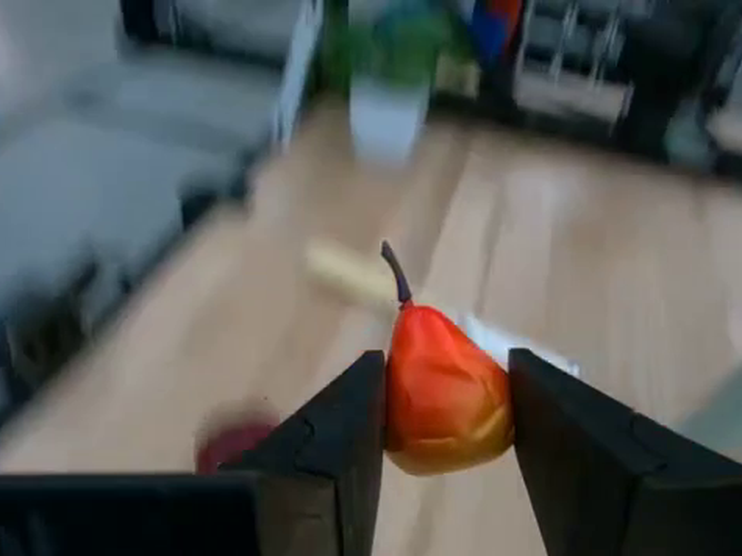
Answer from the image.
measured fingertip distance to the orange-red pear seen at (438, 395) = 1.3 cm
